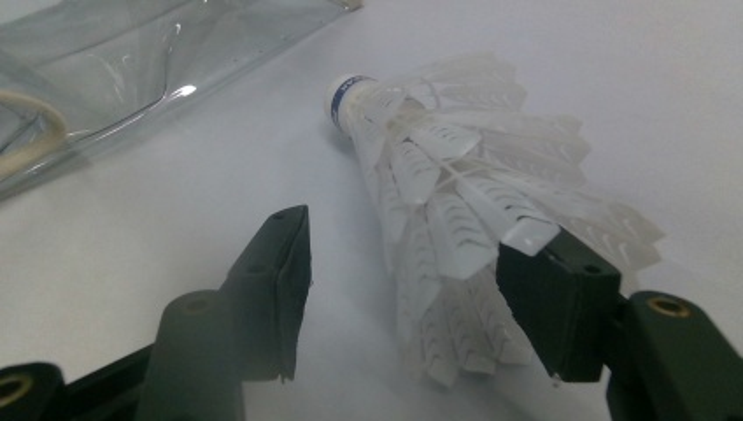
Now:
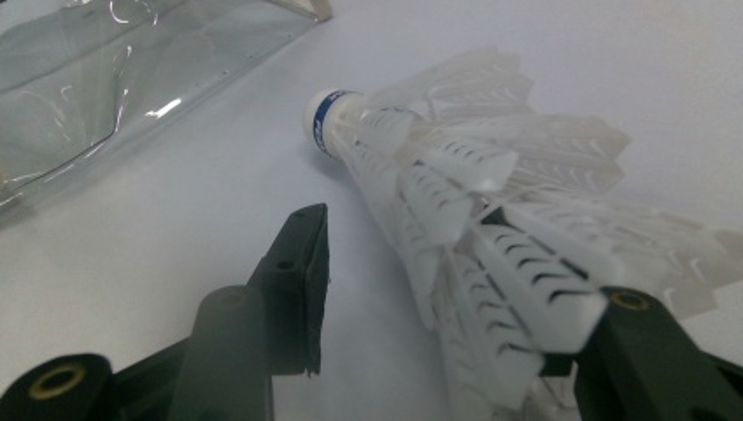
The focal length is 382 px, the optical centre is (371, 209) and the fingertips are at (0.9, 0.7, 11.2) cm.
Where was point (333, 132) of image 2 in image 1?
[348, 111]
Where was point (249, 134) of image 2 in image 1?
[279, 108]
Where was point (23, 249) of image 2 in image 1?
[79, 196]
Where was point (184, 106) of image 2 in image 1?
[223, 79]
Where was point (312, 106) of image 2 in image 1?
[333, 87]
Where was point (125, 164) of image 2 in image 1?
[169, 126]
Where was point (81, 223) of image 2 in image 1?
[129, 175]
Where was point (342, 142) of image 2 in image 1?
[352, 119]
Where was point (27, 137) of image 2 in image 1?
[87, 96]
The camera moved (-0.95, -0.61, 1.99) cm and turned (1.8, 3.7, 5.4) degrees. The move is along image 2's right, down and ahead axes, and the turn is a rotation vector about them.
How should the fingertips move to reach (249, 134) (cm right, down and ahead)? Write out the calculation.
Match in image 1: (279, 108)
Lens distortion: small
Corrected for the turn = (279, 108) rotated by (-1.8, -3.7, -5.4) degrees = (245, 129)
Disparity in y = 129 − 134 = -5 px, too small to triangulate
Depth by eye ≈ 17.2 cm
Right of the camera = (x − centre x) × depth / focal length = (249 − 371) × 17.2 / 382 = -5.5 cm
Down from the camera = (y − centre y) × depth / focal length = (134 − 209) × 17.2 / 382 = -3.4 cm
From the fingertips = (right, down, depth) − fingertips = (-5.5, -3.4, 17.2) − (0.9, 0.7, 11.2) = (-6.4, -4.1, 6.0) cm
Between the fingers? no
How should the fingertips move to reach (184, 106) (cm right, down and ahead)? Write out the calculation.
Match in image 1: (223, 79)
Lens distortion: small
Corrected for the turn = (223, 79) rotated by (-1.8, -3.7, -5.4) degrees = (184, 105)
Disparity in y = 105 − 106 = -1 px, too small to triangulate
Depth by eye ≈ 19.2 cm
Right of the camera = (x − centre x) × depth / focal length = (184 − 371) × 19.2 / 382 = -9.4 cm
Down from the camera = (y − centre y) × depth / focal length = (106 − 209) × 19.2 / 382 = -5.2 cm
From the fingertips = (right, down, depth) − fingertips = (-9.4, -5.2, 19.2) − (0.9, 0.7, 11.2) = (-10.3, -5.9, 8.0) cm
Between the fingers? no
